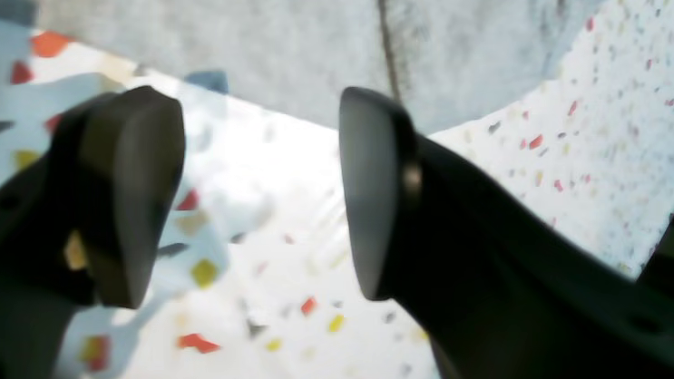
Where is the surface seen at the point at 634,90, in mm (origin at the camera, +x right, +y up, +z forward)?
(281, 99, 532)

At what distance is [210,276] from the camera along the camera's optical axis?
0.655ft

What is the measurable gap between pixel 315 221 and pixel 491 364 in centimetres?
16.6

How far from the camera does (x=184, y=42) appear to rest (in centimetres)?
16.0

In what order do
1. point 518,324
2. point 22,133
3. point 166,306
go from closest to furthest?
point 518,324 < point 22,133 < point 166,306

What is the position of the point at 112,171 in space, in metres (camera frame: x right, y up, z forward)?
(-0.036, 0.003, 0.075)

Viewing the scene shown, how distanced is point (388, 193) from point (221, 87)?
4.22 inches

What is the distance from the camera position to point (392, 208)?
88 mm

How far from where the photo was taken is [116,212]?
0.08 meters

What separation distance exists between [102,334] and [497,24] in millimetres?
267

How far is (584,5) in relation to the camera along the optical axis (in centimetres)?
39.4

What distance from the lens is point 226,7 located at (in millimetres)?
168

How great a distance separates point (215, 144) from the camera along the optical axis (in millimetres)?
182

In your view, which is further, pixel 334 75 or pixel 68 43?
pixel 334 75

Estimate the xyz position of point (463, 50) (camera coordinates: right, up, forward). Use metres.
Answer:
(0.068, 0.078, 0.286)

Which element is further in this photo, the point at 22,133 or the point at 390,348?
the point at 390,348

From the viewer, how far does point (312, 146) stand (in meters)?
0.22

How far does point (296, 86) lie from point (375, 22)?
0.05 meters

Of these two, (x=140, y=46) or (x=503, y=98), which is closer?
(x=140, y=46)

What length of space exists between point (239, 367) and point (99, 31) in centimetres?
15.8

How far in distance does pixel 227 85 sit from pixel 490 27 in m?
0.18

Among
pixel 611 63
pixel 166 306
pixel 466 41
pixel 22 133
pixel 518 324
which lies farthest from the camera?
pixel 611 63

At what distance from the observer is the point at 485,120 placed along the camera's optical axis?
331 mm
